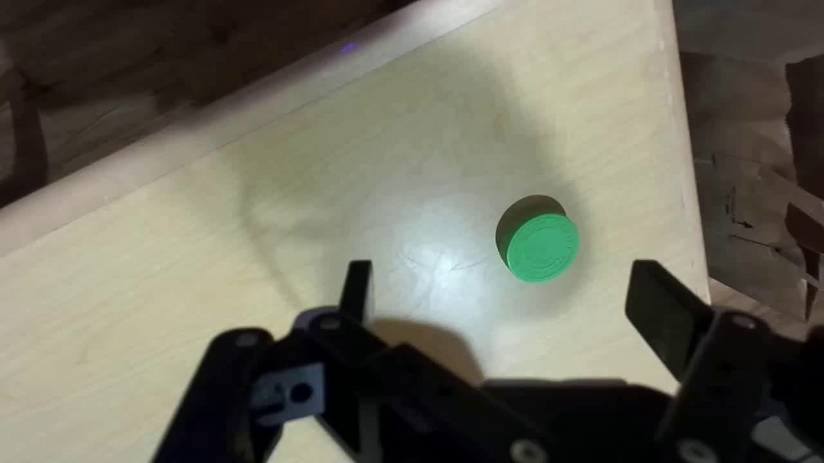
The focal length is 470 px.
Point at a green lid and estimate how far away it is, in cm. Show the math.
Pixel: (539, 251)
Edge pixels: (505, 262), (577, 233)
Span in the image = √((577 - 505)² + (262 - 233)²) = 78 px
Actual span ≈ 7.1 cm
Distance from the camera = focal length · actual span / span in the image = 470 · 7.1 / 78 = 42.8 cm
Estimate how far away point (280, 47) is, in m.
1.14
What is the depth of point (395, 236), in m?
0.40
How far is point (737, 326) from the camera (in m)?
0.12
